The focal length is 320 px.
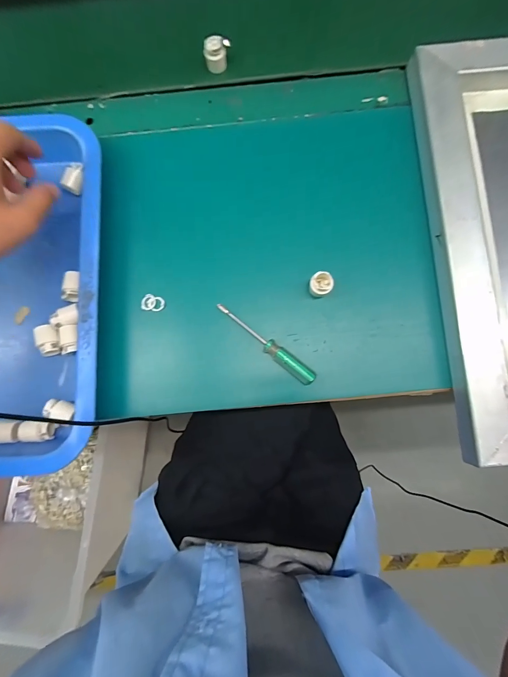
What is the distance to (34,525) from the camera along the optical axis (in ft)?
3.267

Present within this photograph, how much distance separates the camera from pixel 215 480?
1.287 feet

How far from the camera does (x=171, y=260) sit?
0.380 meters

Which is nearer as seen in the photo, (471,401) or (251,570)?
(471,401)

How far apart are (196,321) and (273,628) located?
0.330m

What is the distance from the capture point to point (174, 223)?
1.227 feet

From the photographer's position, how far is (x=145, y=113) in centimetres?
35.3

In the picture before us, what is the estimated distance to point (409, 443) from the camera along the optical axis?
2.964 ft

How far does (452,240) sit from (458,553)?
1056 millimetres

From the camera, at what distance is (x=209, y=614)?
0.244 meters

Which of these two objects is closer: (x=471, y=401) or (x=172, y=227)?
(x=471, y=401)

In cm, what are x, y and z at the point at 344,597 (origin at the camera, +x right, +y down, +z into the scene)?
(8.7, 25.0, 30.4)

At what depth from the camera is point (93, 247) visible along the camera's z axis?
0.963 ft

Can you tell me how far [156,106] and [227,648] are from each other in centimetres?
49.6

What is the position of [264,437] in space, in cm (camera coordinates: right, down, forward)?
(1.4, 12.8, 40.9)

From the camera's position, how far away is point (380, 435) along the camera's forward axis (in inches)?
38.44

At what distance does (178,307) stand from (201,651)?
0.308 m

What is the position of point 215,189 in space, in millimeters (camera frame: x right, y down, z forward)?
(-46, -177, 376)

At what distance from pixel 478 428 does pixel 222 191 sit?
0.361 meters

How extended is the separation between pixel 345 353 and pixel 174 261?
0.796 ft

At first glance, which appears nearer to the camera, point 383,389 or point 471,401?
point 471,401
